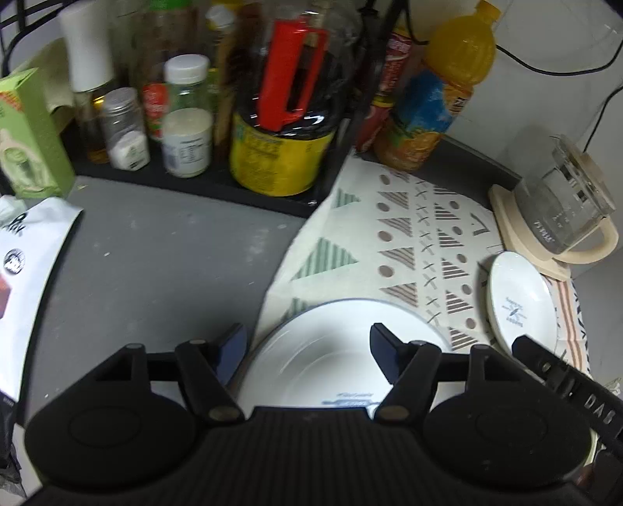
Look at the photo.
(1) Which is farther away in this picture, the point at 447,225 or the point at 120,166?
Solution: The point at 447,225 is deeper.
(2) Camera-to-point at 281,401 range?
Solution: Roughly 21.4 cm from the viewpoint.
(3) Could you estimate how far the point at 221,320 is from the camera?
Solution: The depth is 25.1 cm.
